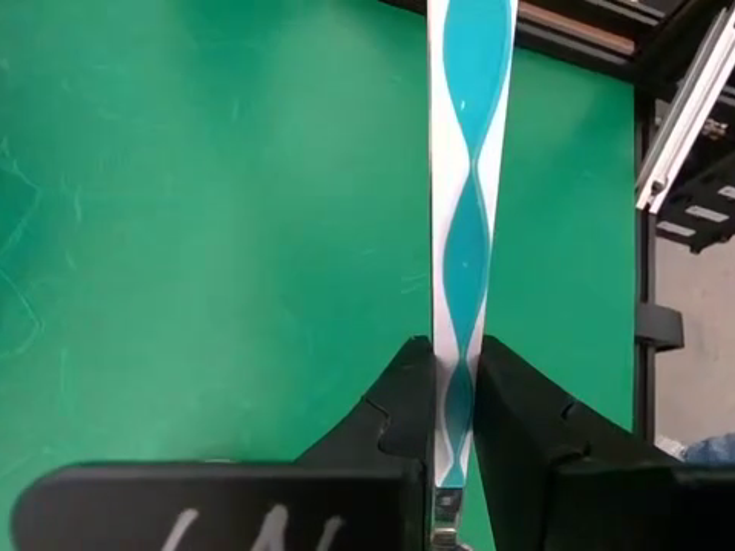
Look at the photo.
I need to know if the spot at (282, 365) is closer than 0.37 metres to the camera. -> Yep.
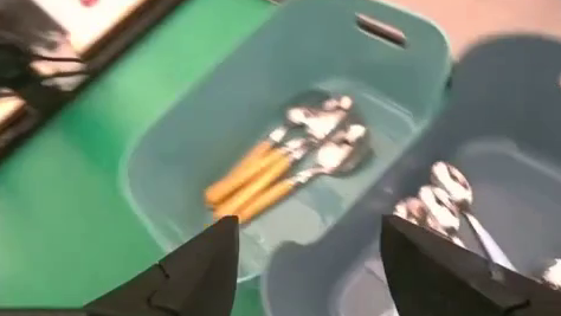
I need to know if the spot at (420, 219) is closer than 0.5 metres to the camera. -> Yep.
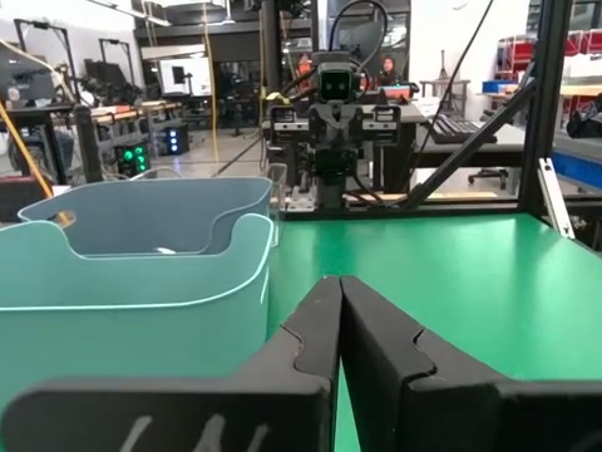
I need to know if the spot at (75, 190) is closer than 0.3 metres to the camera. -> Nope.
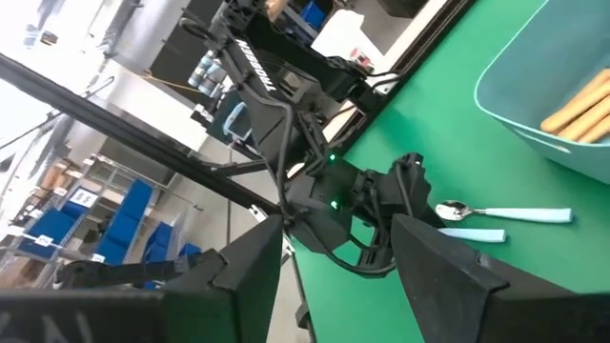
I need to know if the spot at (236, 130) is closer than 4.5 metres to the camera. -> Yep.
